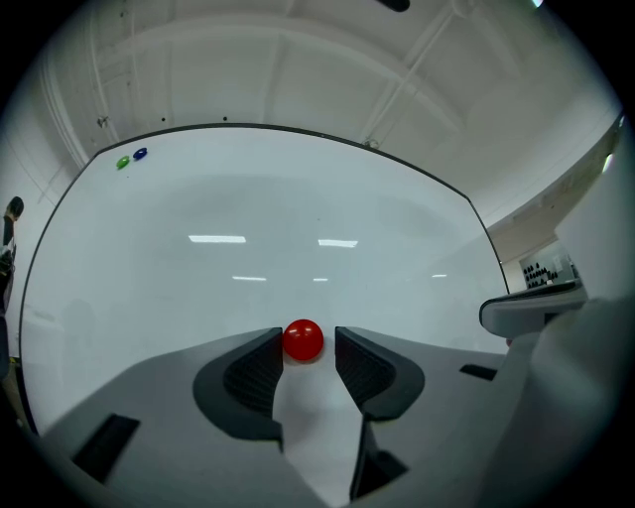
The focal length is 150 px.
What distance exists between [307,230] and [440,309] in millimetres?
187

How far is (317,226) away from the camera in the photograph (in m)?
0.151

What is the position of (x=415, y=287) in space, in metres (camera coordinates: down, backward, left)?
(0.038, -0.152, -0.113)

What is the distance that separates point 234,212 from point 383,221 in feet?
0.569

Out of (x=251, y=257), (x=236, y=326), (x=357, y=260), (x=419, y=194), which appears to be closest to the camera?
(x=236, y=326)

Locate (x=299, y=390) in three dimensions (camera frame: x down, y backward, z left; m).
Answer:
(0.100, -0.087, 0.013)

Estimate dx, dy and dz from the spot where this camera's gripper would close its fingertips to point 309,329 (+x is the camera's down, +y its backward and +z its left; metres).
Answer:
(0.006, 0.000, 0.014)

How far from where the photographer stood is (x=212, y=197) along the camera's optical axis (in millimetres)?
134

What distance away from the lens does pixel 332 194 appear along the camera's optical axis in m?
0.177

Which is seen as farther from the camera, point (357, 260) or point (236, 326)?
point (357, 260)

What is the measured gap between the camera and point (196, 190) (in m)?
0.133

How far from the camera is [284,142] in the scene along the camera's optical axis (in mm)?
207

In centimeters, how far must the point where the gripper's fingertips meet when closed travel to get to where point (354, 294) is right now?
3.8

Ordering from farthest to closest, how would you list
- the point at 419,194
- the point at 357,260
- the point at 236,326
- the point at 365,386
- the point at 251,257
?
the point at 419,194
the point at 357,260
the point at 251,257
the point at 236,326
the point at 365,386

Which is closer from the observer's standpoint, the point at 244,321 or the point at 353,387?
the point at 353,387

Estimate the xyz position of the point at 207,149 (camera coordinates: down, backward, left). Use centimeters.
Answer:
(-15.5, -16.4, 16.1)

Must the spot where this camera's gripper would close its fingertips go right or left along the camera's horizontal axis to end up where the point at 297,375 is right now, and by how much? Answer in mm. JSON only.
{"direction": "left", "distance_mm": 22}

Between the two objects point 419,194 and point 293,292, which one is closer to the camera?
point 293,292

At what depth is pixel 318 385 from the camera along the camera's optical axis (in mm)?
92

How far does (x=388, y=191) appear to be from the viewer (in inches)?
8.51

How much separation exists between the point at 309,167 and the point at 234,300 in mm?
187

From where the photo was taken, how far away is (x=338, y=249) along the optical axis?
0.146m

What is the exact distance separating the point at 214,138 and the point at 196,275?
0.230 metres

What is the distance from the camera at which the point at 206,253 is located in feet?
0.365

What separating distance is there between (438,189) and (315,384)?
0.457m

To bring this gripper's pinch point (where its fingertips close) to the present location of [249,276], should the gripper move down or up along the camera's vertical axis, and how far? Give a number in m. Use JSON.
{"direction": "up", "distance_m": 0.036}

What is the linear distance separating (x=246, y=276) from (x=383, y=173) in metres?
0.275
